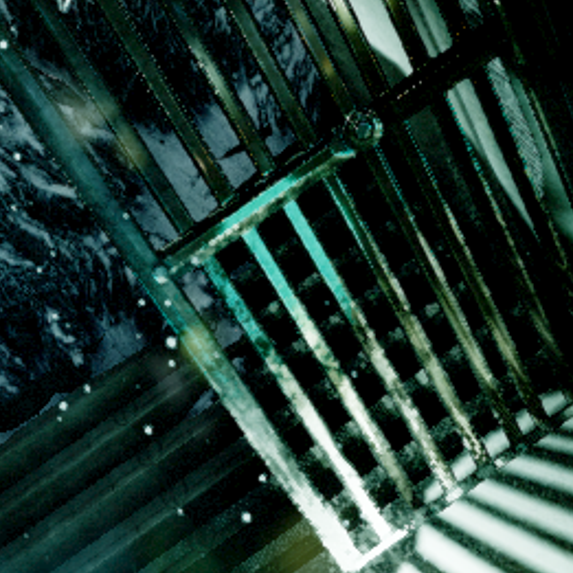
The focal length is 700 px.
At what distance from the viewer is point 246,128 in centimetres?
209

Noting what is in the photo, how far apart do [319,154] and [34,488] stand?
2014 millimetres

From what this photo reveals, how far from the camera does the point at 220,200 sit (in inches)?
83.7

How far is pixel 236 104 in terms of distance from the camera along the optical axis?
2.05 m

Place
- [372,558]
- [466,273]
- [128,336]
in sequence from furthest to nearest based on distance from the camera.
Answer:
[128,336], [372,558], [466,273]

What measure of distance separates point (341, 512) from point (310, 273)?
1074mm

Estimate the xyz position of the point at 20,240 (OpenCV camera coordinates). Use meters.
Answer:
(-1.20, -0.21, 3.01)

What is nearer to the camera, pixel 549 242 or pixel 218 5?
pixel 549 242

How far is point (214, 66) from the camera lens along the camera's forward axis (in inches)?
78.2

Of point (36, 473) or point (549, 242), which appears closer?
point (549, 242)

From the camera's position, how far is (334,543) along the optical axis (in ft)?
9.05

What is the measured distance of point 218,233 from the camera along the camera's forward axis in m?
2.16

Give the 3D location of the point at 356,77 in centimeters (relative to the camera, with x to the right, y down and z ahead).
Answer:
(31, -100, 341)

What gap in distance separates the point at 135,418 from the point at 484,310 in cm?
155

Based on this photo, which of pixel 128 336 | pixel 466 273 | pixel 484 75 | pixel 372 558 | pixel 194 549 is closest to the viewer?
pixel 484 75

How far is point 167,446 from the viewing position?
3154mm

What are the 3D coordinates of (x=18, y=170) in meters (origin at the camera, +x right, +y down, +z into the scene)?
(-1.21, -0.53, 2.98)

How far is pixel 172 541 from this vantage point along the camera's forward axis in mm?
3081

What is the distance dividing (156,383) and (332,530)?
3.49 feet

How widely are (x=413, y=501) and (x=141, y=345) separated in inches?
53.4

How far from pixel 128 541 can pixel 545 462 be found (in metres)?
1.68

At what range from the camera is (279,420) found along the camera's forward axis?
3206mm

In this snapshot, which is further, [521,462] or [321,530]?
[521,462]
